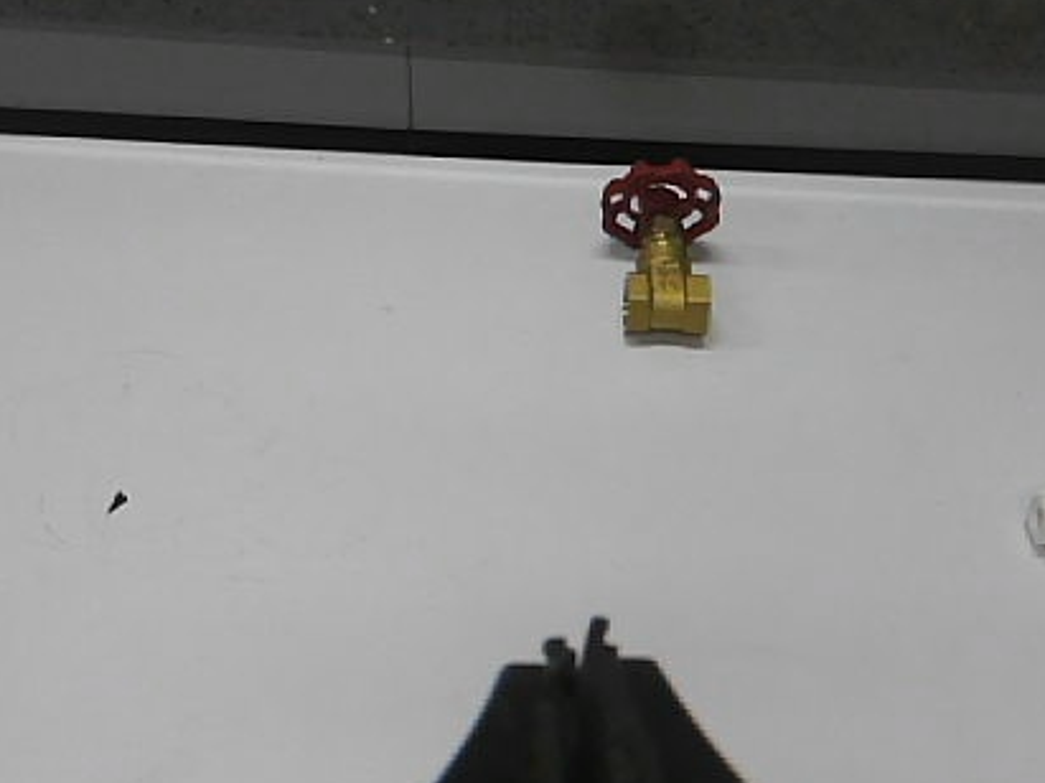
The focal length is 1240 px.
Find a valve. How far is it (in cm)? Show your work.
Position in the image: (657, 207)
Edges: (661, 166), (661, 334)
Size in the image = 334 - 166 = 168 px
Actual size ~ 7.3 cm
Depth = focal length * actual size / size in the image = 1240 * 7.3 / 168 = 53.9 cm
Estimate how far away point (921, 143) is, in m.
0.602
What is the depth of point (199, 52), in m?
0.568
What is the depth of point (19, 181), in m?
0.564
